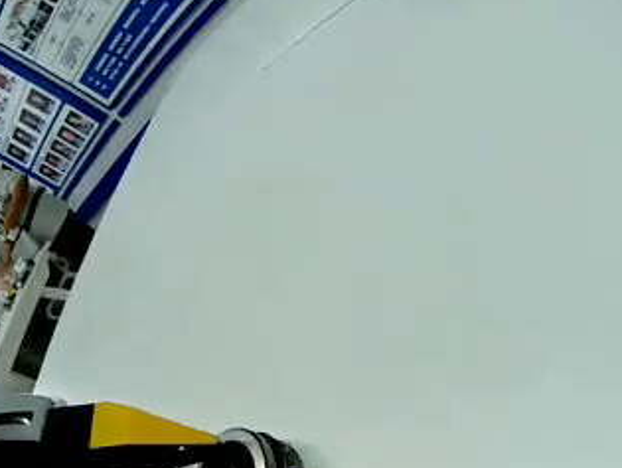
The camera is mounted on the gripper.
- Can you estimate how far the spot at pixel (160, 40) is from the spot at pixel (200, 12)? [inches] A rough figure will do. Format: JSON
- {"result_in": 12}
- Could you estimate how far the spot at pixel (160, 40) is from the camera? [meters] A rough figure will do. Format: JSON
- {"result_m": 2.14}
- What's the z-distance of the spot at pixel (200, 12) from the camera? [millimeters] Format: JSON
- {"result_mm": 2015}
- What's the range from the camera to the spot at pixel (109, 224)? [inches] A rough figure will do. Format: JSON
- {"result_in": 24}
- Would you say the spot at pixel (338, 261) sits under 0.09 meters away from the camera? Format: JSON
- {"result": false}
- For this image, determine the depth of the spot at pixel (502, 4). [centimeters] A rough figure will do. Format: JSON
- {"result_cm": 19}
